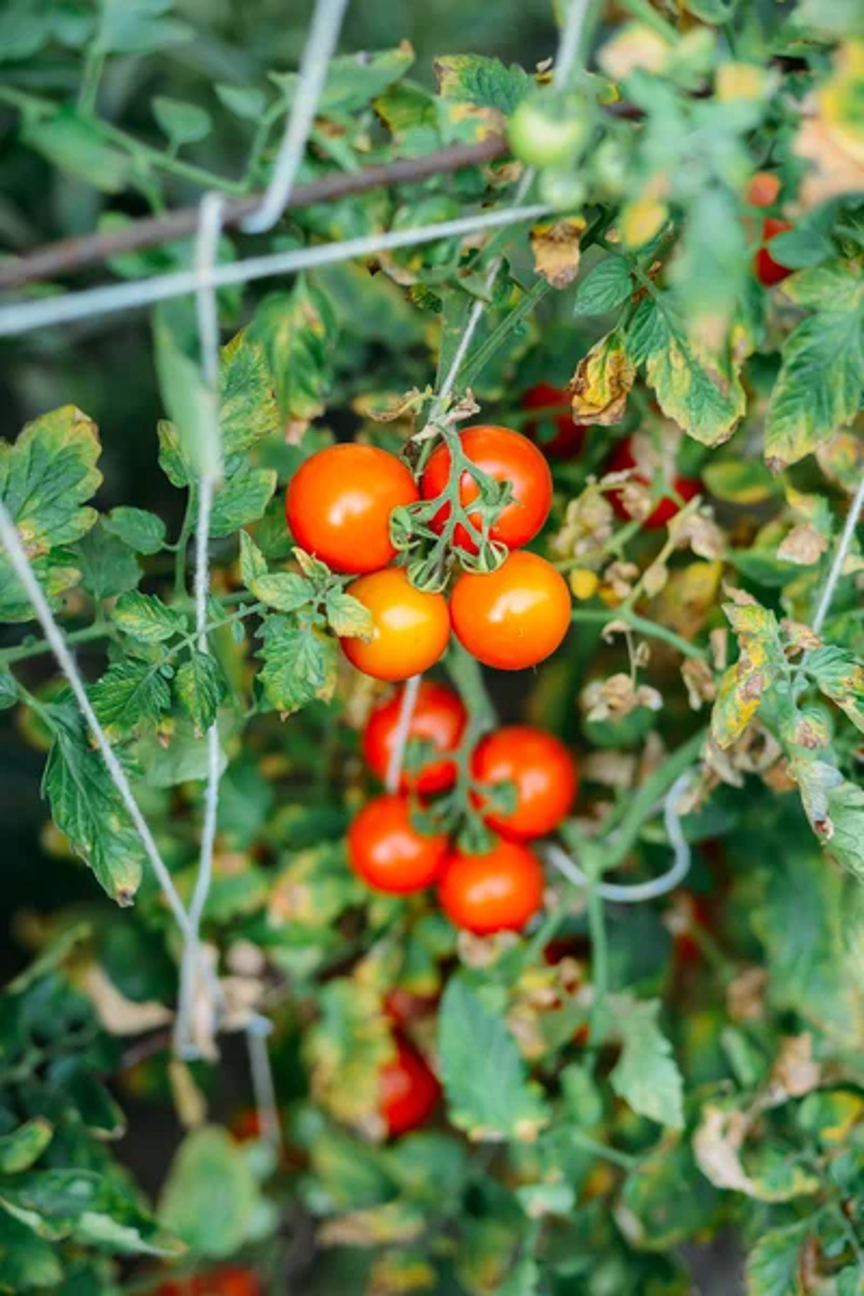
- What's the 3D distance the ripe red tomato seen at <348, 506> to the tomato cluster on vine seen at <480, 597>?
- 4.7 cm
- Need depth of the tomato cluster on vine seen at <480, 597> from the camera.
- 51.6 cm
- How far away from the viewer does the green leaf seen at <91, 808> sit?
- 54.3 cm
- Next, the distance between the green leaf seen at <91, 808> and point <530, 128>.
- 24.4 cm
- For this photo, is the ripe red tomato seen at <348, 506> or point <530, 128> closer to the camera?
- point <530, 128>
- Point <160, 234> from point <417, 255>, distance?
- 7.0 cm
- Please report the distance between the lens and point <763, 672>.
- 52.2 cm
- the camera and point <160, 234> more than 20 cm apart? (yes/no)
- yes
